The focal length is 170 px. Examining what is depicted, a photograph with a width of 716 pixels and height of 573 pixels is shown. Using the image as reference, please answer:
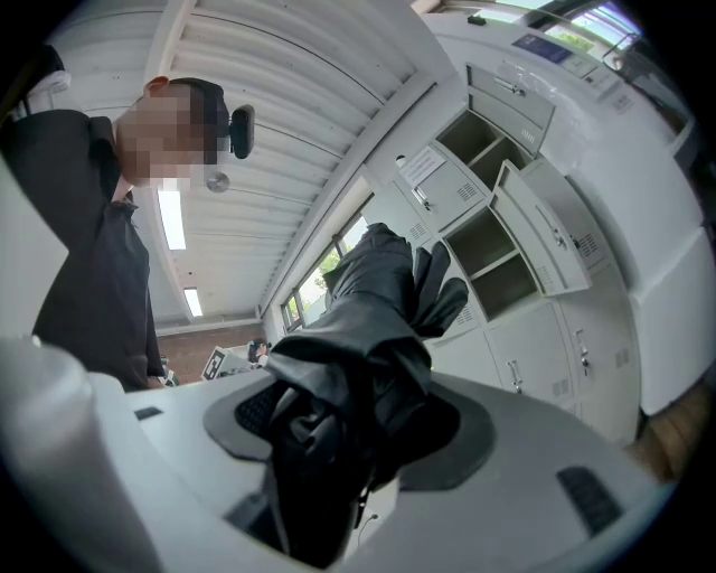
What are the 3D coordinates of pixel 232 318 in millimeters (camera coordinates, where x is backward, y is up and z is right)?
(-3736, -822, -3096)

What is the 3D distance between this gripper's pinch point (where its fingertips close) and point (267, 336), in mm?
4981

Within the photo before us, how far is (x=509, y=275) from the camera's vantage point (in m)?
0.788

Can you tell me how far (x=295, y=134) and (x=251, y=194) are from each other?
0.802 metres

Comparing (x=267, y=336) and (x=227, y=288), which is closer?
(x=227, y=288)

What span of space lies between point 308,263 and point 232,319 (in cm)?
273.0

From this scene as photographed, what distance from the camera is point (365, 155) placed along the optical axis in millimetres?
1496

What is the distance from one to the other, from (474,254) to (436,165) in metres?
0.551

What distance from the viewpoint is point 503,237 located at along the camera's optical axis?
2.469 ft

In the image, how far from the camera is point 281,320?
13.186 feet

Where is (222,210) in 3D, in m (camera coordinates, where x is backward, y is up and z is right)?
(-1.564, 0.866, -1.515)

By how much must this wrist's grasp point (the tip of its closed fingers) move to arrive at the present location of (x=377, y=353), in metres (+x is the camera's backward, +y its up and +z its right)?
(0.023, 0.018, 0.019)

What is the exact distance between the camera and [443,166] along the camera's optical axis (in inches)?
25.76

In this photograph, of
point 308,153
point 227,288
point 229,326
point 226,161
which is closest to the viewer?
point 226,161

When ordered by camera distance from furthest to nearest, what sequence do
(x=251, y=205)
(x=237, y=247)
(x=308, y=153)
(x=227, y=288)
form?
(x=227, y=288), (x=237, y=247), (x=251, y=205), (x=308, y=153)

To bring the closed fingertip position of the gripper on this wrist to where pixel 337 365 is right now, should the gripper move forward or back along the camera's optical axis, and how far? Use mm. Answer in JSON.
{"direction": "back", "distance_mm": 23}

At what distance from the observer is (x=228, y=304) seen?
3.502 m

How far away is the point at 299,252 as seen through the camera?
265.7cm

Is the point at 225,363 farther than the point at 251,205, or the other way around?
the point at 251,205

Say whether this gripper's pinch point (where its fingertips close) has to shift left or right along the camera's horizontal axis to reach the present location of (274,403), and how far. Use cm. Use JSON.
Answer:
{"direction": "left", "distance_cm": 3.8}

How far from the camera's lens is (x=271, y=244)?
2.467m

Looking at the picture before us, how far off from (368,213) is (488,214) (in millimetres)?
677

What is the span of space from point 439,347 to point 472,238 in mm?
661

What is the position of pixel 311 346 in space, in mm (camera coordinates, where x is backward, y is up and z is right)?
(-84, -31, -22)

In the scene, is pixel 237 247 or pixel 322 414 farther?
pixel 237 247

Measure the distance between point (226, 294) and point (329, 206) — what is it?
2914 millimetres

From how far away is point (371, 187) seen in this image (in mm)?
1538
